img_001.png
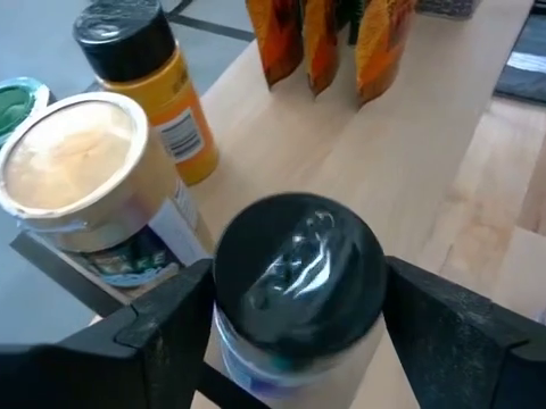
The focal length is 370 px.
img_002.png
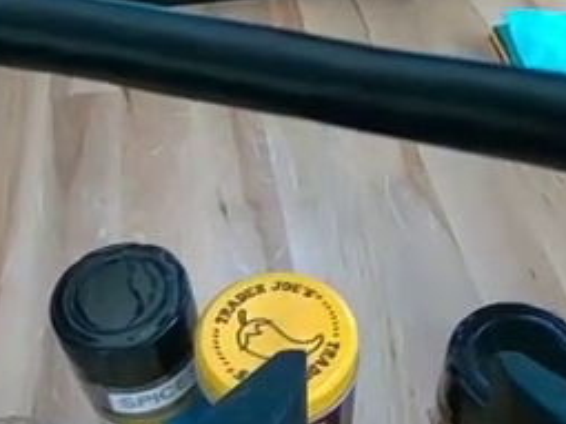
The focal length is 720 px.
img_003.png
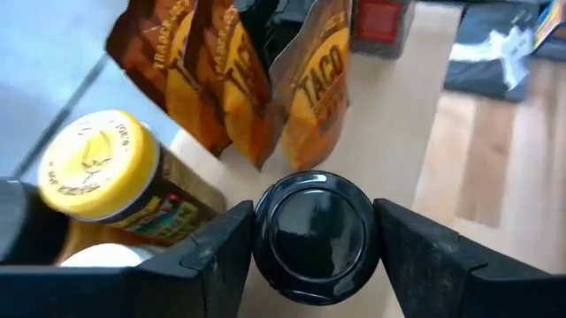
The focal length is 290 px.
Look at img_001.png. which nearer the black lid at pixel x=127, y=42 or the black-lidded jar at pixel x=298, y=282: The black-lidded jar.
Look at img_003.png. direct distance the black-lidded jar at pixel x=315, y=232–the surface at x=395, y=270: 2.7 centimeters.
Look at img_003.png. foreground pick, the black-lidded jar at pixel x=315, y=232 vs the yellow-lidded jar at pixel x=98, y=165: The black-lidded jar.
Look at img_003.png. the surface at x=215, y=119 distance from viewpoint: 20.5 centimeters.
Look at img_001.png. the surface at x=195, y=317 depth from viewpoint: 8.3 centimeters.
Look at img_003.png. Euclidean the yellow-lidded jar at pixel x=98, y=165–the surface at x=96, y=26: 223.0 centimeters.
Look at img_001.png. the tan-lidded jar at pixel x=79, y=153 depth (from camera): 12.8 centimeters.
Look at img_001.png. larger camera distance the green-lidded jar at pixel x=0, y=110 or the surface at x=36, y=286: The surface at x=36, y=286.
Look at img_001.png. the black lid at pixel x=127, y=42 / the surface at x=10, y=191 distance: 8.5 centimeters.
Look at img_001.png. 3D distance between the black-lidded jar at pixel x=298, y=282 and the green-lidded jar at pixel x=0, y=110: 15.1 centimeters.
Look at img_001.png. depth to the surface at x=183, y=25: 204.7 centimeters.
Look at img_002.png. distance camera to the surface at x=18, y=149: 44.7 centimeters.
